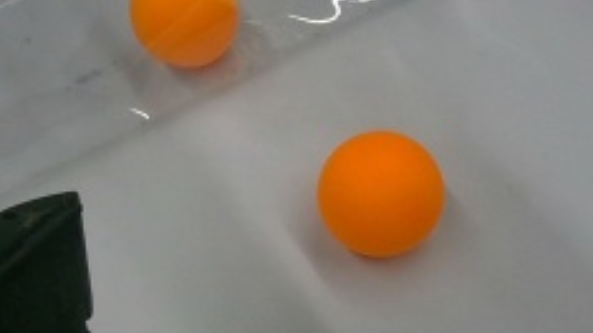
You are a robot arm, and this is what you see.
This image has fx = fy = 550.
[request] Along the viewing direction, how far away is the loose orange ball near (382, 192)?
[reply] 162 mm.
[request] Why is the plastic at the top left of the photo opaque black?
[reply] The plastic at the top left is not opaque black; it is transparent.
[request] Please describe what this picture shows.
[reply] Two orange balls are seen on a pale surface, one lying in the open and the other partly out of frame within or beneath clear plastic, with a dark gripper part at the lower left edge.
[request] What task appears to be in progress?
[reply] Possibly picking up or bagging balls.
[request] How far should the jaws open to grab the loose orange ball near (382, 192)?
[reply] 39 mm.
